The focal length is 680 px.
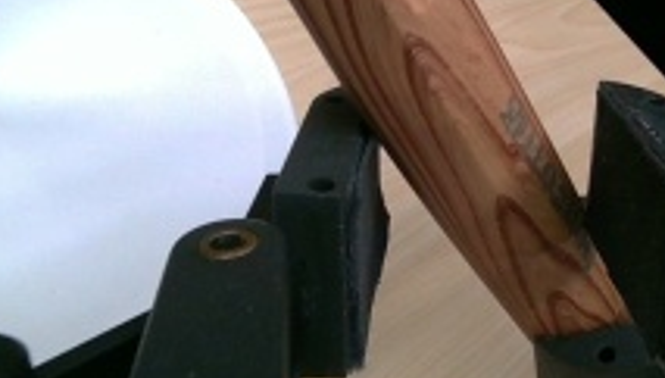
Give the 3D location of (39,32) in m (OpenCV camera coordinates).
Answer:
(-0.087, -0.048, 0.217)

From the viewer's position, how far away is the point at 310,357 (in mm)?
85

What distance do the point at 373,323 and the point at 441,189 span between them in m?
0.14

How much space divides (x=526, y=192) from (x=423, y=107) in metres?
0.02

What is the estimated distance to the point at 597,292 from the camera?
0.11 metres

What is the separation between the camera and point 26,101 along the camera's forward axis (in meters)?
0.20

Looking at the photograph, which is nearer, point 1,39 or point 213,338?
point 213,338

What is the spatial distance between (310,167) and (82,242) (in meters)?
0.12

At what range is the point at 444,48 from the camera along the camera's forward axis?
8.5 centimetres

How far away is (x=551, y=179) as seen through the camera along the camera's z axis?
0.313 feet

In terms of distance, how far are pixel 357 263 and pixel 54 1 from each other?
0.18 metres

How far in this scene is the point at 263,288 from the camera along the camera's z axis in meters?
0.07

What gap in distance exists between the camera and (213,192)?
0.700 ft

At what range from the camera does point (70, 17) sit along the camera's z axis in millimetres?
226

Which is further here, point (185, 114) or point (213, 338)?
point (185, 114)

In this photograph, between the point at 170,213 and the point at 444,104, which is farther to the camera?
the point at 170,213

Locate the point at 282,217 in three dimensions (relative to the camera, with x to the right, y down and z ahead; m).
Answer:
(-0.006, 0.003, 0.082)
